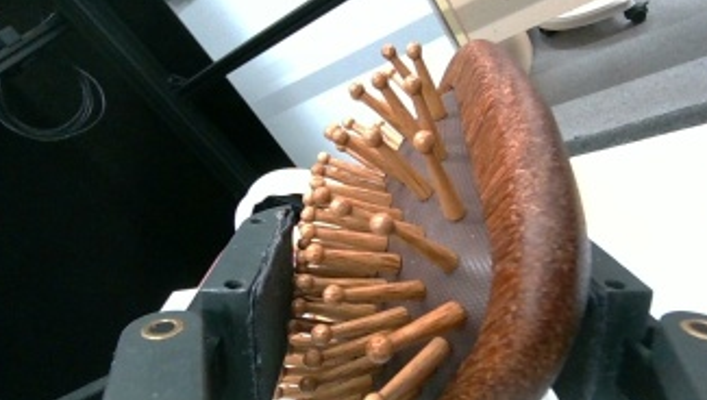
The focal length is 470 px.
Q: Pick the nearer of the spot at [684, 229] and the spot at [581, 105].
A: The spot at [684, 229].
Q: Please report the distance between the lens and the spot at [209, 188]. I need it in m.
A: 1.52 m.
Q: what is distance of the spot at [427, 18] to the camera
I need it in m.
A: 1.27 m.
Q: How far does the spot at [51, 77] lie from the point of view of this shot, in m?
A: 1.26 m.
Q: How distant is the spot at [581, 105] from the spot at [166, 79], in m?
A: 1.20 m.
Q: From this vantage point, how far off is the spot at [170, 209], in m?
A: 1.43 m.
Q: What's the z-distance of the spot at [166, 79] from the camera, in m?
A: 1.34 m.
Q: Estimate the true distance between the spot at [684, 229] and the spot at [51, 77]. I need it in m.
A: 1.45 m.
